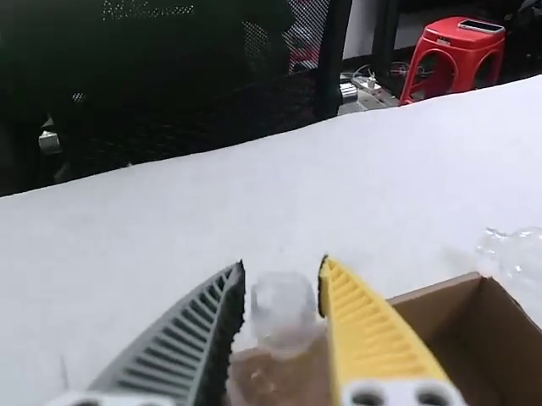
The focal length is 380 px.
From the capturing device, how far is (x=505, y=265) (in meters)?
0.281

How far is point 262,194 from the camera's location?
359 millimetres

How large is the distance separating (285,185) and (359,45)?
70.26 inches

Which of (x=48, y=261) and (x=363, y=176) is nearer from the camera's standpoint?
(x=48, y=261)

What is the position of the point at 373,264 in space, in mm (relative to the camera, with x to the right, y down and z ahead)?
(76, 45, 285)

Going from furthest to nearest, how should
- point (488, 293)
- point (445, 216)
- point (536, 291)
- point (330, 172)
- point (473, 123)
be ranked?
point (473, 123) → point (330, 172) → point (445, 216) → point (536, 291) → point (488, 293)

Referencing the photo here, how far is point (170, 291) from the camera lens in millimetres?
272

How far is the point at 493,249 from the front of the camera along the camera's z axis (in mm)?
294

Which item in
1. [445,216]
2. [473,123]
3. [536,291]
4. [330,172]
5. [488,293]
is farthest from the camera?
[473,123]

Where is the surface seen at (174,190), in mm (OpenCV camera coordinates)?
(-93, -13, 368)

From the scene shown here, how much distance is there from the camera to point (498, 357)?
7.70 inches

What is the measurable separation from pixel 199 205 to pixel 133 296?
0.105 m

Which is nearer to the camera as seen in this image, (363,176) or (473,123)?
(363,176)

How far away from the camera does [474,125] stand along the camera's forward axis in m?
0.454

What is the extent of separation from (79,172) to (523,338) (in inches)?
22.78

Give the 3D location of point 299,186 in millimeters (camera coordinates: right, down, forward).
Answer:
(27, -17, 368)

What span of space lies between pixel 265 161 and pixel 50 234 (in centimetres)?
20.9

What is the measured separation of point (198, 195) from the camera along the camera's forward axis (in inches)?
14.20

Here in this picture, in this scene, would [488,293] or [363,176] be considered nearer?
[488,293]

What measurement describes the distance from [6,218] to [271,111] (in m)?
0.393

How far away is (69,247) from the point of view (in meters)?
0.310

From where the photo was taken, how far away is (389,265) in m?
0.284

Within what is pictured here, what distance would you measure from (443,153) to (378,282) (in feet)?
0.673
